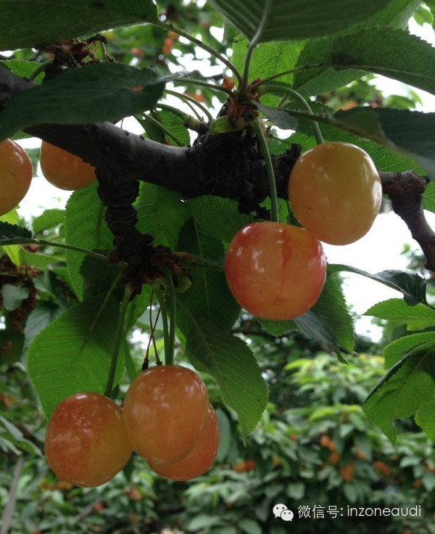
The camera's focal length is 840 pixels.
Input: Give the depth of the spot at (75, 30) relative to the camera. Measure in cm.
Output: 19.3 centimetres
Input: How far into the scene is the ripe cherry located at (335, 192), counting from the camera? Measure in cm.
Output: 17.6 centimetres
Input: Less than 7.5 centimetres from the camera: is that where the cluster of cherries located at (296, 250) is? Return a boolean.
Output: false
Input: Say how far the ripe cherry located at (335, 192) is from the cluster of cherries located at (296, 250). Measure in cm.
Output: 1.5 centimetres
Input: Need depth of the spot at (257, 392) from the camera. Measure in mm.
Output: 227 millimetres
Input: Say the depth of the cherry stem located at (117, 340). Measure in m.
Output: 0.216 metres
